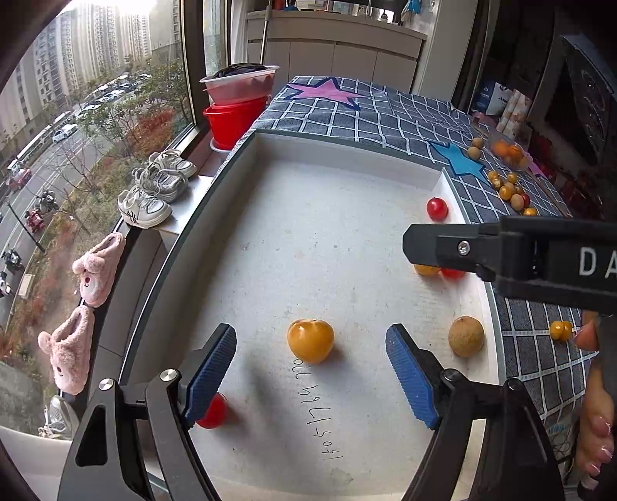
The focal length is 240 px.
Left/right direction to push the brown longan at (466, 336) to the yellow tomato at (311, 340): left.
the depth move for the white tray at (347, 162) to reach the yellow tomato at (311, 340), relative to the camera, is closer
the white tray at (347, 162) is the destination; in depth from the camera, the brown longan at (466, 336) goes farther
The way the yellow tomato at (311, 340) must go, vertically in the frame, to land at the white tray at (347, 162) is up.
